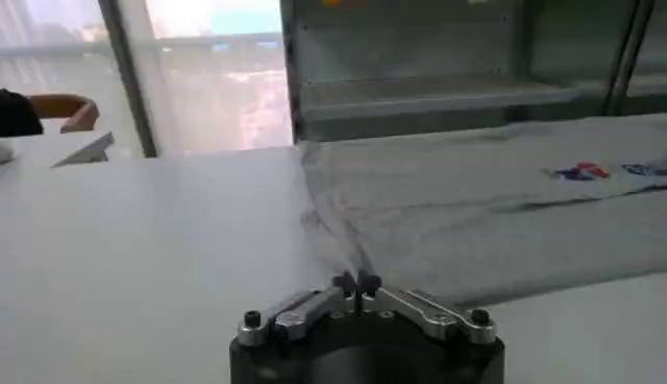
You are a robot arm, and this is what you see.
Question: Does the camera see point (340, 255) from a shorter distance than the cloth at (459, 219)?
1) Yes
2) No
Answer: 1) Yes

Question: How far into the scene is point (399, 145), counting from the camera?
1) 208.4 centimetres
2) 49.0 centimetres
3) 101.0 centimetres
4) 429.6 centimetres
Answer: 2) 49.0 centimetres

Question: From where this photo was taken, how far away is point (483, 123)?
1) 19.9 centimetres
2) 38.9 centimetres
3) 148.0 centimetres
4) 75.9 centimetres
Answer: 3) 148.0 centimetres

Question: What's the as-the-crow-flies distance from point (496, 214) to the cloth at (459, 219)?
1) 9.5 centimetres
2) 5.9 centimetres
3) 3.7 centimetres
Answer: 3) 3.7 centimetres

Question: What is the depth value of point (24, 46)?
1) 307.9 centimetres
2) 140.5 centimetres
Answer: 2) 140.5 centimetres

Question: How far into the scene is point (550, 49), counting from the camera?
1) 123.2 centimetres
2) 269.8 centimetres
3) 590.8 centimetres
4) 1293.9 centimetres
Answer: 1) 123.2 centimetres

